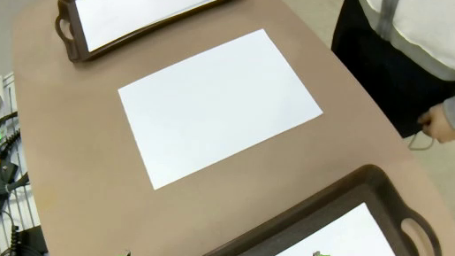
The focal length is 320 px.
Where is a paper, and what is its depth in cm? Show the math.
Pixel: (203, 109)
Edges: (136, 140), (291, 69)
Size in the image = sqrt((291 - 136)**2 + (140 - 69)**2) = 170 px
Actual size ~ 29.3 cm
Distance = focal length * actual size / size in the image = 320 * 29.3 / 170 = 55.2 cm
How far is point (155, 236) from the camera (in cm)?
45.2
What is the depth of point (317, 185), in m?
0.458
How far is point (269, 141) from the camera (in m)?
0.490
